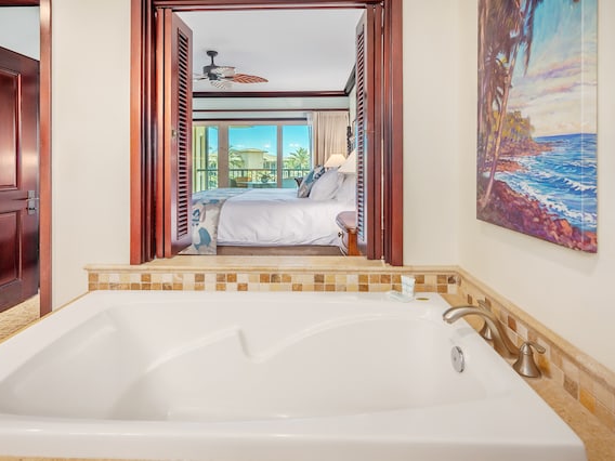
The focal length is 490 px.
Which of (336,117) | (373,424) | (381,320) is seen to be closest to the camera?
(373,424)

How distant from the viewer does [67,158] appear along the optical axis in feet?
6.87

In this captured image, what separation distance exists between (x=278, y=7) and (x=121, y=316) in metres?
1.48

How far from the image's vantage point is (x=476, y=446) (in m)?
0.88

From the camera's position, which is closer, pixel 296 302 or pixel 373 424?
pixel 373 424

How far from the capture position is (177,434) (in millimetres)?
890

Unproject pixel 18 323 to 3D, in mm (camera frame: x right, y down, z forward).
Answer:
(-2094, 672, 3505)

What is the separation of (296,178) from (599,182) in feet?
25.7

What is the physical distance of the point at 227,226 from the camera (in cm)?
456

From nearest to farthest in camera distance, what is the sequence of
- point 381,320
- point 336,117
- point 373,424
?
point 373,424
point 381,320
point 336,117

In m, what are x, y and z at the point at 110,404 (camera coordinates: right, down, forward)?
(-0.64, 0.57, 1.59)

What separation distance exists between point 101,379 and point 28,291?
2852 millimetres

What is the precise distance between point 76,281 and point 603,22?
2084 millimetres

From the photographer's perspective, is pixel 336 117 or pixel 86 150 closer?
pixel 86 150

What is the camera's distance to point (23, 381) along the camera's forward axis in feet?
4.10

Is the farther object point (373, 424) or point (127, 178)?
point (127, 178)

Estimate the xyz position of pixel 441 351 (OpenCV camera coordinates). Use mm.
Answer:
(448, 405, 1632)

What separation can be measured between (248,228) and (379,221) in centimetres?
257

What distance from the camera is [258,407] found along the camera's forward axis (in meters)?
1.80

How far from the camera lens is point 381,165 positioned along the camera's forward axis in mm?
2134

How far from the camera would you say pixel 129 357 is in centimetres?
179

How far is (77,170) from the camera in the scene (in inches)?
82.6

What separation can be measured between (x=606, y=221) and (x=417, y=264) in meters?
1.11
